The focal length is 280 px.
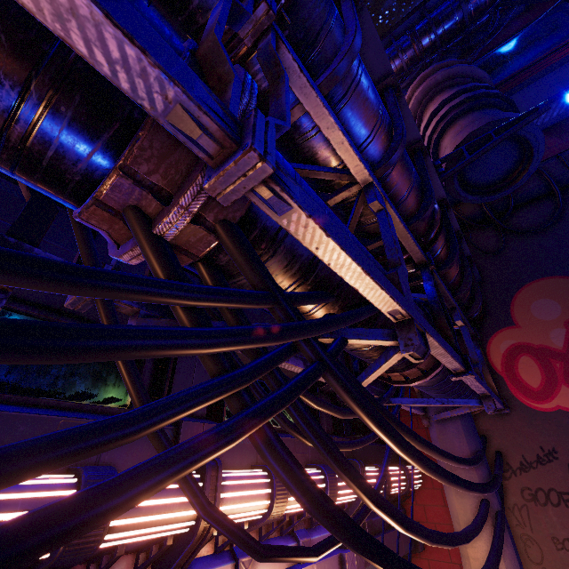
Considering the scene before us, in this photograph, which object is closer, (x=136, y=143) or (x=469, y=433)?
(x=136, y=143)

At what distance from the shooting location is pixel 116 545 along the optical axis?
353 cm

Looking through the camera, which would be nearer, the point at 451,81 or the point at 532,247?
the point at 532,247

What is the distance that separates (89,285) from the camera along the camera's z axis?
1154 millimetres

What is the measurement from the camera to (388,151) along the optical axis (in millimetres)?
4285

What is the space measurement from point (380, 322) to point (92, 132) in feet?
11.2

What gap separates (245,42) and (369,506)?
4825 millimetres

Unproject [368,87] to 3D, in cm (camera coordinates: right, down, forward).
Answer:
(117, -274, 395)

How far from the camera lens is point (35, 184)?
172 centimetres

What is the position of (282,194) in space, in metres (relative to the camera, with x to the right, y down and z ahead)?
(-0.01, -0.50, 1.57)

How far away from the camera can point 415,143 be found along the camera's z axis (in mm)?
5875

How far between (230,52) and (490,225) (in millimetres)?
11128

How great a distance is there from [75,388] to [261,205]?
4793mm

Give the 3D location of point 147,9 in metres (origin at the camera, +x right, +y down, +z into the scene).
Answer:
(-0.78, -1.56, 1.62)

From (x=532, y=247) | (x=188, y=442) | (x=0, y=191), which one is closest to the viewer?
(x=188, y=442)

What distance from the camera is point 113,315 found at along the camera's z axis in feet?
7.73

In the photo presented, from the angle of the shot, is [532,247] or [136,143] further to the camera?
[532,247]

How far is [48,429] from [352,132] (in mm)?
5616

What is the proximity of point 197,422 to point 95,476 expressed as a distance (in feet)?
6.00

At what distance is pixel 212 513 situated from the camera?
2414 millimetres

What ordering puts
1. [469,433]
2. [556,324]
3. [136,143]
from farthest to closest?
1. [556,324]
2. [469,433]
3. [136,143]

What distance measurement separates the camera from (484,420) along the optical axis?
8820 mm

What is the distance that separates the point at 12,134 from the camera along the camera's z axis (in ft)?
4.59
